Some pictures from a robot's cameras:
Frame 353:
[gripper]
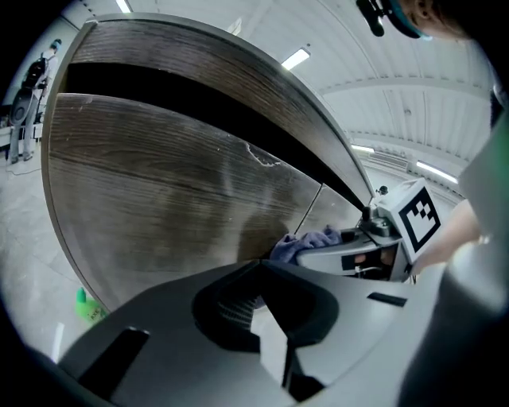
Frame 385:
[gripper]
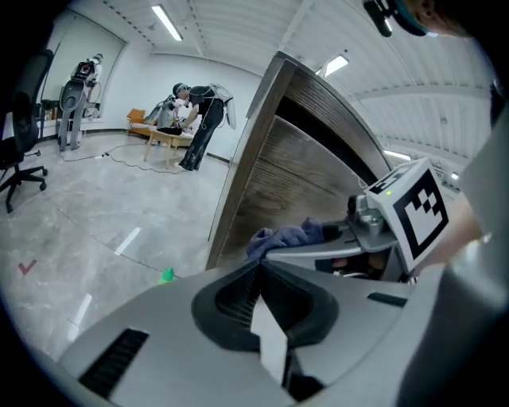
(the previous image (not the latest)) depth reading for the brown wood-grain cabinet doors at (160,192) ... 3.7 inches
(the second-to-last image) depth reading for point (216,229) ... 5.6 inches
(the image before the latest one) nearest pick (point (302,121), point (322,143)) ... point (302,121)
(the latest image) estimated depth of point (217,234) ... 8.0 inches
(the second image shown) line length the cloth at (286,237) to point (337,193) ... 6.2 inches
